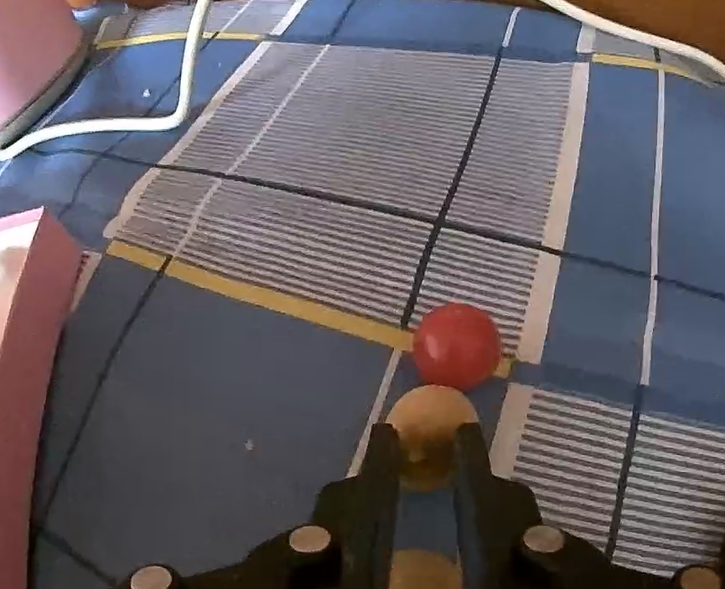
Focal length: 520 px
> depth from camera for the point at column 435, row 271
[cm]
Estimated at 17.1 cm.
> In this picture, how far from the camera is the point at column 670, row 266 in cm?
15.7 cm or so.
> how far away is the point at column 603, row 486 from the camera in this shot
[cm]
12.6 cm or so.
> Tell me how far it is between the point at column 696, row 164 and the point at column 364, row 385. [cm]
Approximately 15.3 cm.
> Find the distance between the point at column 364, row 385 and the camera. [cm]
Depth: 15.4 cm.
> Quick one: the point at column 461, row 471 or the point at column 696, row 164, which is farther out from the camera?
the point at column 696, row 164
